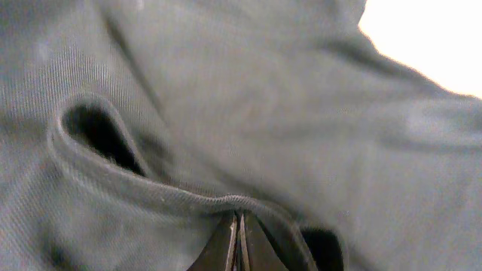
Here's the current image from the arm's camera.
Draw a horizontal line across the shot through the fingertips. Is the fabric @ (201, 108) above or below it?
above
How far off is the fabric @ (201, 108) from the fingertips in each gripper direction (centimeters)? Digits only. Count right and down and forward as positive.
[-2.4, -2.1, 7.1]
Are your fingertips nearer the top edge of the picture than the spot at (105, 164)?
no
